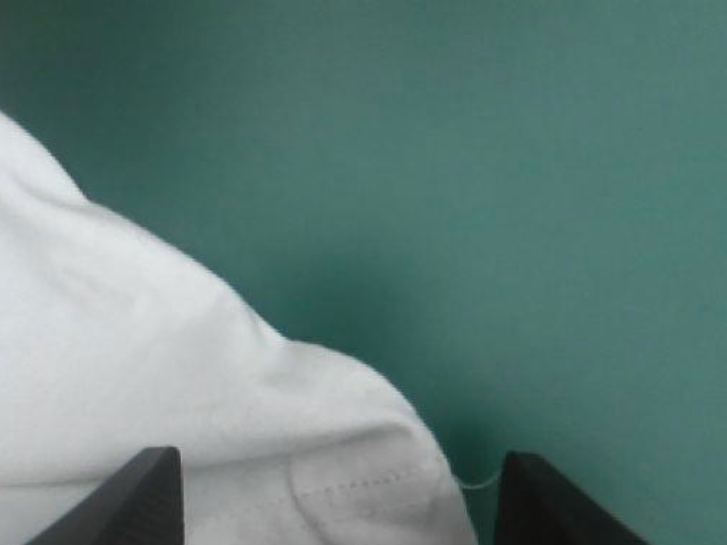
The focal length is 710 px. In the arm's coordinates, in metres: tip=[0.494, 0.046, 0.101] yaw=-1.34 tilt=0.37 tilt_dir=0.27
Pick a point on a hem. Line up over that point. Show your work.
Hem: pixel (370, 490)
Where the gripper would land: (340, 480)
Gap right in the picture ~ 0.006 m
Gap up in the picture ~ -0.001 m
Picture right, in the arm's axes = (cos(yaw), sin(yaw)) = (cos(-1.34), sin(-1.34)) = (0.229, -0.973)
Picture up, in the arm's axes = (-sin(yaw), cos(yaw)) = (0.973, 0.229)
Move = gap right * picture right + gap up * picture up = 0.006 * (0.229, -0.973) + (-0.001) * (0.973, 0.229) = (0.000, -0.006) m
Target = tip + move = (0.494, 0.046) + (0.000, -0.006) = (0.494, 0.040) m
Length of the move = sqrt(0.000**2 + (-0.006)**2) = 0.006 m
Lined up already (within 0.02 m)? 0.006 < 0.02, so yes
